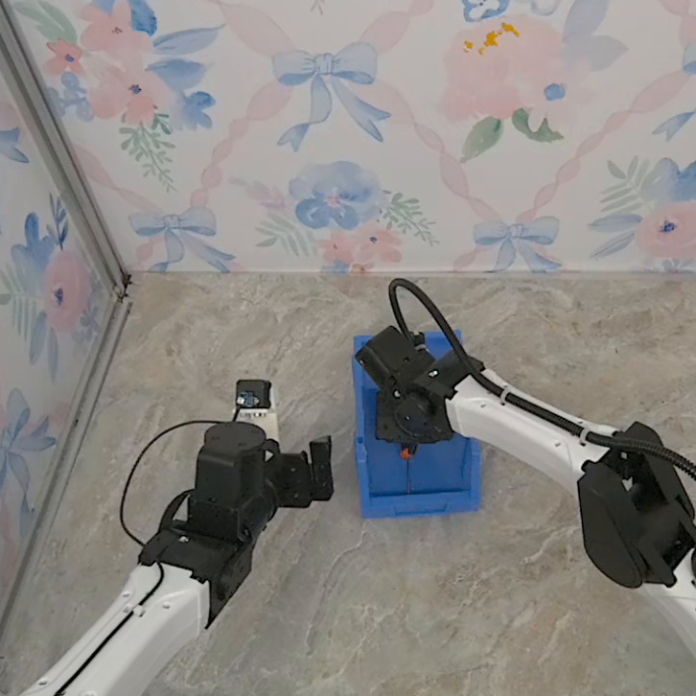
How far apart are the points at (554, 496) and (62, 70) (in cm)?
88.0
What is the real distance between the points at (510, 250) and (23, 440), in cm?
79.8
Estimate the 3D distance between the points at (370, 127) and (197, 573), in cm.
69.3
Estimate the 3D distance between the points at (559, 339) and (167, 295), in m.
0.657
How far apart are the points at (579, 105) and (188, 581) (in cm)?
80.5
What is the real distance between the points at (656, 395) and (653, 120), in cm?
40.3
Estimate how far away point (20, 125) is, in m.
0.984
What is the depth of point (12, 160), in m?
0.962
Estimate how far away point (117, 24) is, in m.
0.924
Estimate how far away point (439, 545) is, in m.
0.928
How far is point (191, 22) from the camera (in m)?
0.926
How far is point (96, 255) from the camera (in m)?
1.183
